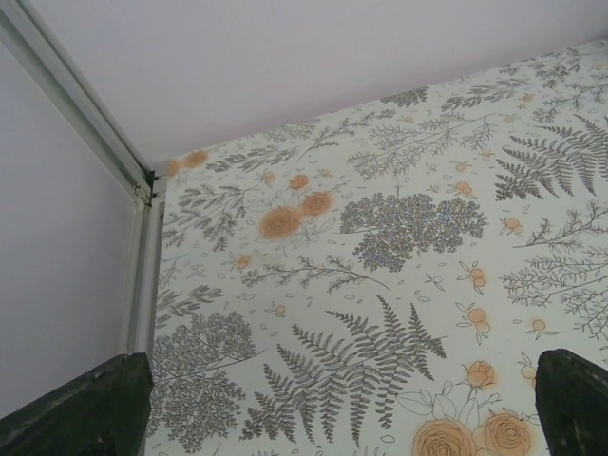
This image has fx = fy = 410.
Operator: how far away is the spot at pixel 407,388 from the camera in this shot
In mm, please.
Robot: ~281 mm
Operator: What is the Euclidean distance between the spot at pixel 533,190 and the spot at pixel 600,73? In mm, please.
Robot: ~199 mm
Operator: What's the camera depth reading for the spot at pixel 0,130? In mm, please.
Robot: ~343 mm
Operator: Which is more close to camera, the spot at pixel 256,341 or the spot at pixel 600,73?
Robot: the spot at pixel 256,341
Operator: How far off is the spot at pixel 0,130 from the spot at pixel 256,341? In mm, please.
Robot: ~265 mm
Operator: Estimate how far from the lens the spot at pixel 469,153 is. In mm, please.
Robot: ~402 mm
